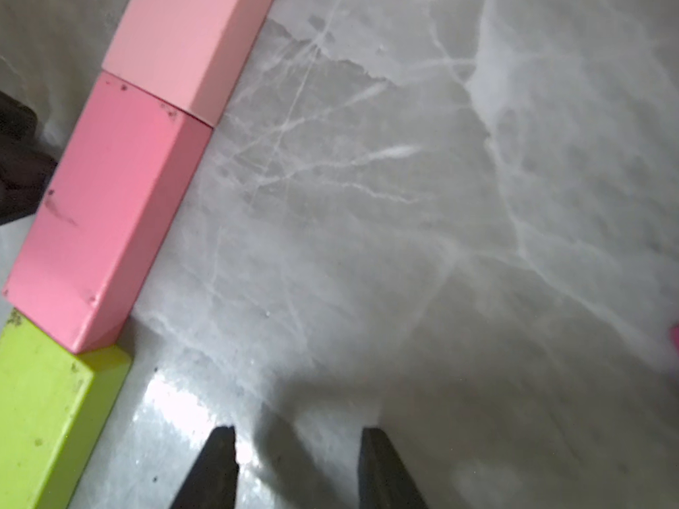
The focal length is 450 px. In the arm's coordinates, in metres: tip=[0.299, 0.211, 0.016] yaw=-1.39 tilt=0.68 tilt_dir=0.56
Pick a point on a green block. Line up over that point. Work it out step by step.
Green block: pixel (25, 450)
Spot straight below the gripper: (309, 441)
Offset right in the image ≈ -0.067 m
Offset up in the image ≈ -0.004 m
Image right, in the arm's axes = (cos(yaw), sin(yaw)) = (cos(-1.39), sin(-1.39)) = (0.180, -0.984)
Image up, in the arm's axes = (-sin(yaw), cos(yaw)) = (0.984, 0.180)
Move = offset right × image right + offset up × image up = -0.067 × (0.180, -0.984) + (-0.004) × (0.984, 0.180) = (-0.016, 0.065) m
Goal = tip + move = (0.299, 0.211) + (-0.016, 0.065) = (0.283, 0.276) m
Length of the move = √((-0.016)² + 0.065²) = 0.067 m
Lined up before the move (within 0.02 m)? 0.067 ≥ 0.02, so no
